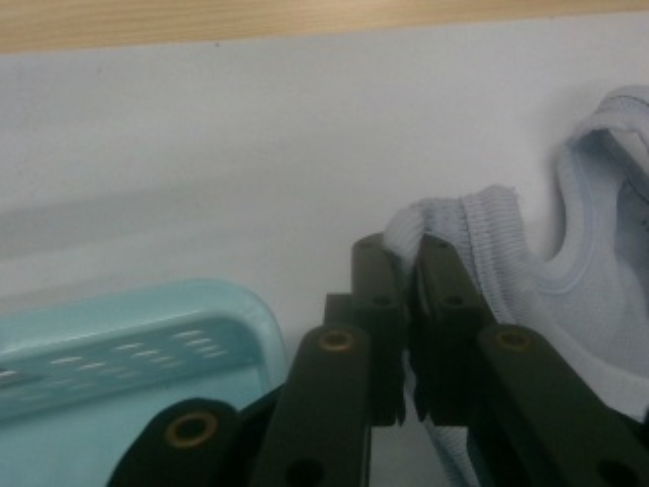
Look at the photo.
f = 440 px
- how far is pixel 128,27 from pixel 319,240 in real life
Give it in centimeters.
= 16.8
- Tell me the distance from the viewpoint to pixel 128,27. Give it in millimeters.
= 255
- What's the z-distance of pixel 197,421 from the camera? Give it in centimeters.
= 6.1
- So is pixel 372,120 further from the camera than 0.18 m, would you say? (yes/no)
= Yes.
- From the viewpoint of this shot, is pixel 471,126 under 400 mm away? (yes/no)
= Yes.
